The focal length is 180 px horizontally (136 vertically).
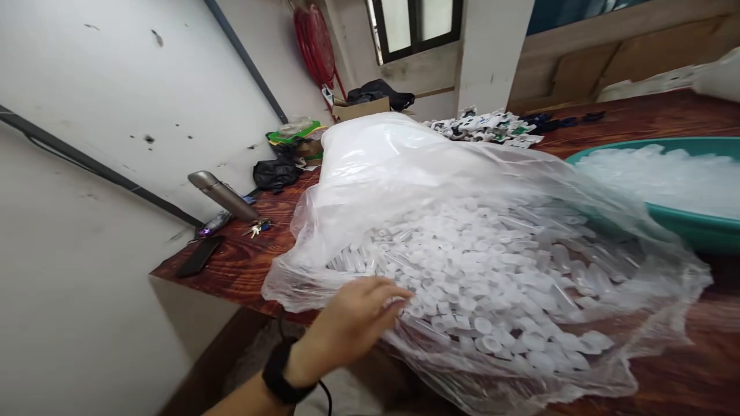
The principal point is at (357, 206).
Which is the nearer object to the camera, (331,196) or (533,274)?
(533,274)

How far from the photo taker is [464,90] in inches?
55.06

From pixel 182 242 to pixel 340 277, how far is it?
67.9 cm

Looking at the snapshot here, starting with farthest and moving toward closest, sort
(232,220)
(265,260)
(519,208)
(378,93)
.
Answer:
1. (378,93)
2. (232,220)
3. (265,260)
4. (519,208)

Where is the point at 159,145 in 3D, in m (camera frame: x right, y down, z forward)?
(-0.631, -0.259, 0.582)

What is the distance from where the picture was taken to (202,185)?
1.771 feet

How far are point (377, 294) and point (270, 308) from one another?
0.269 metres

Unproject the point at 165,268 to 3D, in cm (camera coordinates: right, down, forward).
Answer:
(-58.2, 24.9, 55.6)

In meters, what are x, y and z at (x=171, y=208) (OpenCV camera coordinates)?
(-0.629, 0.007, 0.621)

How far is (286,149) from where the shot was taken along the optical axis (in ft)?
2.787

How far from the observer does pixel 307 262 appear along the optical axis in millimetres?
324

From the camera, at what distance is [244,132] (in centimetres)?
80.4

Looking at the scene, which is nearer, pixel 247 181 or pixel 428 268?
pixel 428 268

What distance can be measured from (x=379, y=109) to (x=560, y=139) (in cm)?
64.2

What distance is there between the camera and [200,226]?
2.210 feet

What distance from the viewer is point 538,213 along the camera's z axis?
35.1 centimetres

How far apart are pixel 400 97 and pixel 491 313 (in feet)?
3.416

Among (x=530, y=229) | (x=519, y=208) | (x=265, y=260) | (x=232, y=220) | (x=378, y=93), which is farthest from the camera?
(x=378, y=93)

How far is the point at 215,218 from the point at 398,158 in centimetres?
69.2

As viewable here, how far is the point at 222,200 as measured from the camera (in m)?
0.583

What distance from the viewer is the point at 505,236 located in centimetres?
31.9

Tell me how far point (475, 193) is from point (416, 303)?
0.308 m

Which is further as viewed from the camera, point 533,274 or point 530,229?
point 530,229
